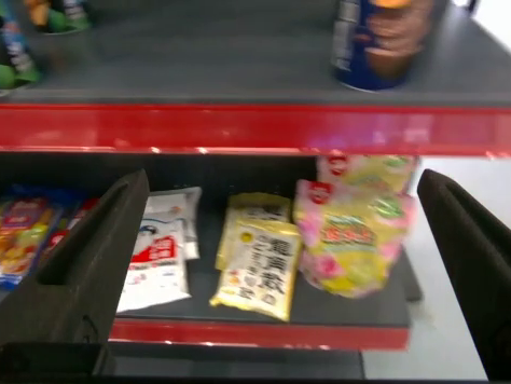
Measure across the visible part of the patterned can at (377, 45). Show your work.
Real span ≈ 6.6 cm
Edges: (333, 45), (420, 45)
Span in pixels = 420 - 333 = 87 px
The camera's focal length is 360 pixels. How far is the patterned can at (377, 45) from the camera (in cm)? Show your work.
Depth = focal length · real span / span in pixels = 360 · 6.6 / 87 = 27.3 cm
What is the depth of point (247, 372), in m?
0.927
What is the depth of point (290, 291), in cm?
62.4
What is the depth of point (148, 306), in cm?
61.5
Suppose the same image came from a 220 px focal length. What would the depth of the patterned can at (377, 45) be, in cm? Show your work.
Depth = focal length · real span / span in pixels = 220 · 6.6 / 87 = 16.7 cm
